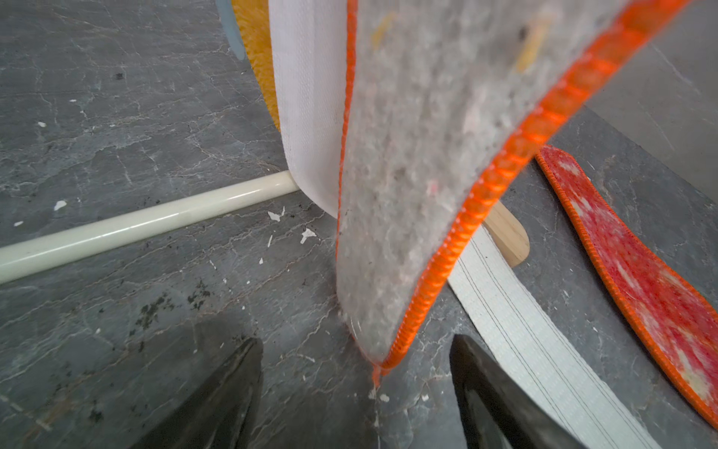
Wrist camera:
Input: Which is closer: the spot at x=186, y=229, the spot at x=292, y=126?
Output: The spot at x=292, y=126
Input: Based on this photo, what's the distance between the spot at x=176, y=426 and the spot at x=268, y=358?
Output: Around 6.6 cm
Input: distance camera the spot at x=296, y=121
Output: Around 12.0 cm
Input: Can you tell how much farther the camera is from the spot at x=268, y=358 than from the spot at x=308, y=31?
Output: Around 2.6 cm
Input: Range to the spot at x=188, y=129?
Output: Around 18.7 cm
Input: What's the depth to the spot at x=176, y=426?
Output: Around 5.5 cm
